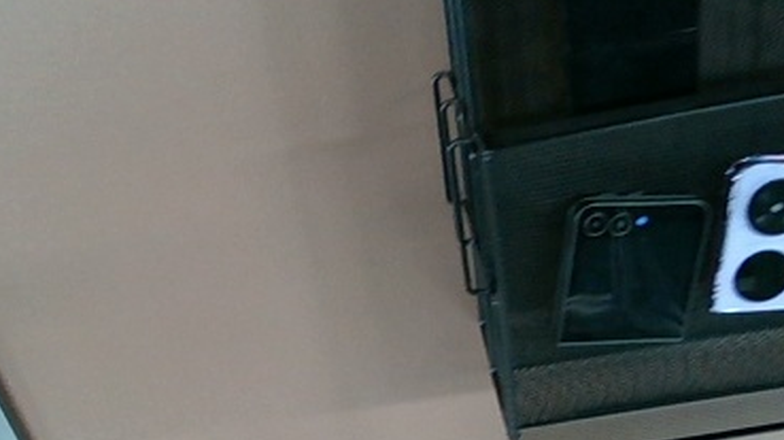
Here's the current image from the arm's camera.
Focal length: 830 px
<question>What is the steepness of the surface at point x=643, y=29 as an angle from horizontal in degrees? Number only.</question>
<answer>0</answer>
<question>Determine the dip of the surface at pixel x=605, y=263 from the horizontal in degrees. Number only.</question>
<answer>2</answer>
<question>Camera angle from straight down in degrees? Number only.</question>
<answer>23</answer>
